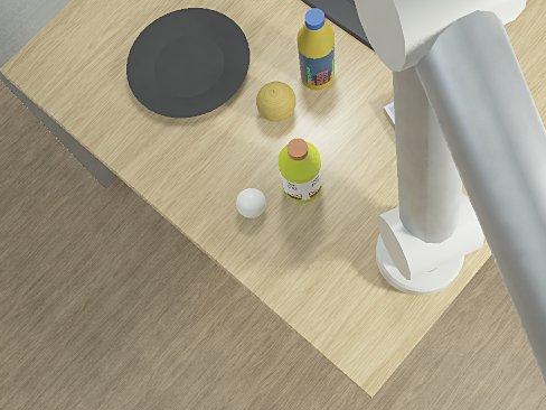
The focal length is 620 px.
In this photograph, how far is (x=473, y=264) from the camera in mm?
960

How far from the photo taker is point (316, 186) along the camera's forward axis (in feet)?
3.205

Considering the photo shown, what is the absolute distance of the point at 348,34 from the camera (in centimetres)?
112.1

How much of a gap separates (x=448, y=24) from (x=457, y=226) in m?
0.374

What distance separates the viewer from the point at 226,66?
3.663ft

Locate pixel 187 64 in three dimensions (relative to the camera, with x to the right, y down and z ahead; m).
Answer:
(-0.156, -0.255, 1.129)

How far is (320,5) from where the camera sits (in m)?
1.133

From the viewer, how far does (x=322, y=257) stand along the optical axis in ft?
3.239

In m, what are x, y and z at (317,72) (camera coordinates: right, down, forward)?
(0.073, -0.219, 1.035)

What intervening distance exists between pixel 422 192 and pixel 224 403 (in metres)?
0.984

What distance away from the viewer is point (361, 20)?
1.869ft

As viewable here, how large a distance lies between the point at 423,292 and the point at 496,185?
44.7cm

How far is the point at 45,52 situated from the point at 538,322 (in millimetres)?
1002

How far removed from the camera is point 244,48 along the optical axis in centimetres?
111.4
